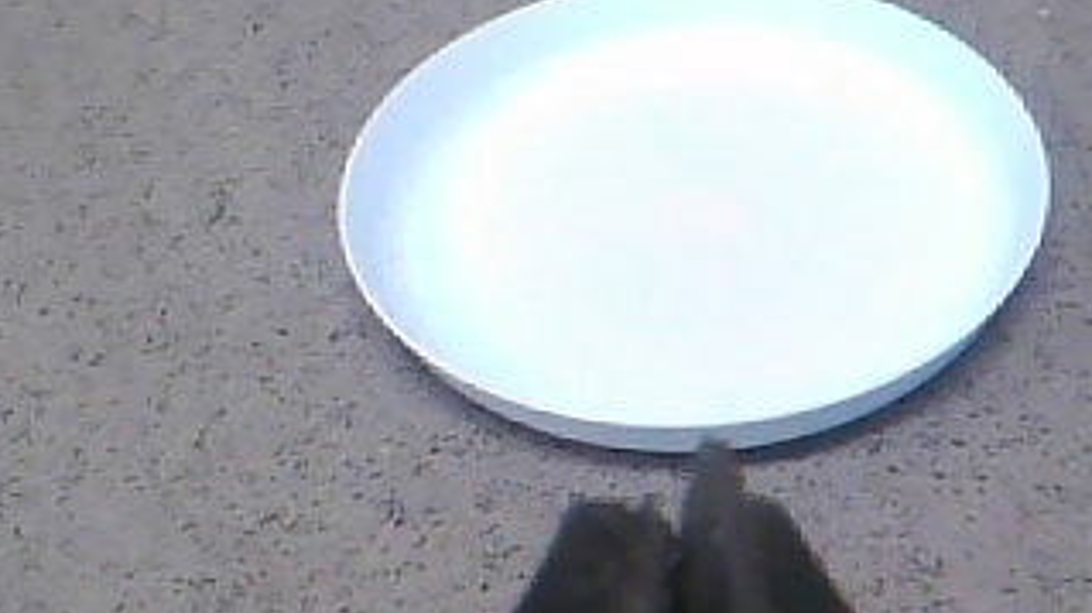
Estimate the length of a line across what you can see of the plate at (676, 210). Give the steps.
Physical size ≈ 18.1 cm
Opposite edges: (340, 212), (1045, 212)
Apparent size = 1045 - 340 = 705 px
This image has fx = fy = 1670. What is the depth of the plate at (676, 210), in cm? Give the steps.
Distance = focal length * physical size / apparent size = 1670 * 18.1 / 705 = 42.9 cm
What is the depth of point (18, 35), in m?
0.540
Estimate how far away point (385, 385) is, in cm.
41.5
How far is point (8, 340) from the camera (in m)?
0.433
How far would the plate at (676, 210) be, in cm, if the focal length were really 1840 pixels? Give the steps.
Distance = focal length * physical size / apparent size = 1840 * 18.1 / 705 = 47.2 cm
